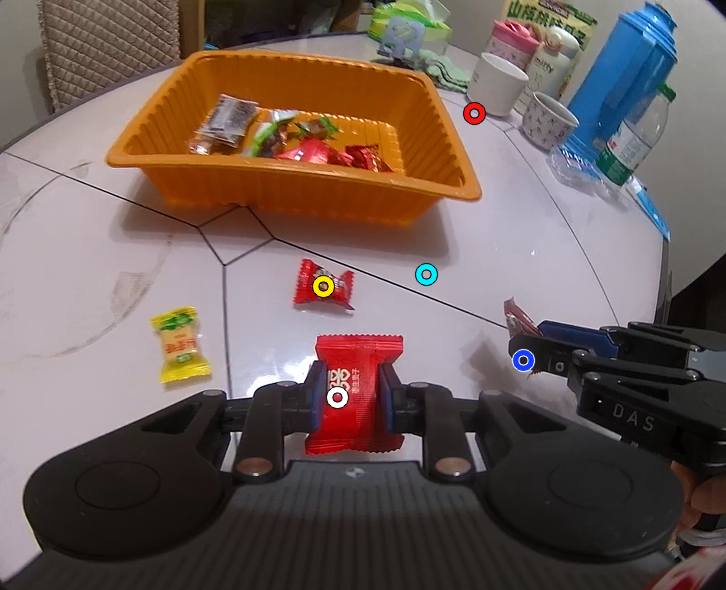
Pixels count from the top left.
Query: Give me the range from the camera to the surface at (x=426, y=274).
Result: 26.6 cm.
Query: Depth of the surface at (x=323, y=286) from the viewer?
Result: 22.0 cm.
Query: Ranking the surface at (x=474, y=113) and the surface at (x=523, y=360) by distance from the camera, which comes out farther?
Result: The surface at (x=474, y=113).
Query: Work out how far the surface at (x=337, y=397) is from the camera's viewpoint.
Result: 14.4 cm.
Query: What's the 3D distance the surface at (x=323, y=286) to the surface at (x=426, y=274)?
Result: 9.0 cm.
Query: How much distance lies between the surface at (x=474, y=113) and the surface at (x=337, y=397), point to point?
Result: 48.0 cm.
